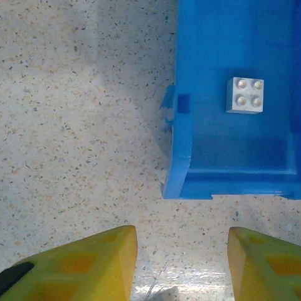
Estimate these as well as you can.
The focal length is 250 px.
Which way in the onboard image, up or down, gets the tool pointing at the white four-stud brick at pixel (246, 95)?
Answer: up
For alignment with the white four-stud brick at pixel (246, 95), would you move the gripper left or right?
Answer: right
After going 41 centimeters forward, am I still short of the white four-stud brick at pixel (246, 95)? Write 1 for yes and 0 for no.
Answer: 0
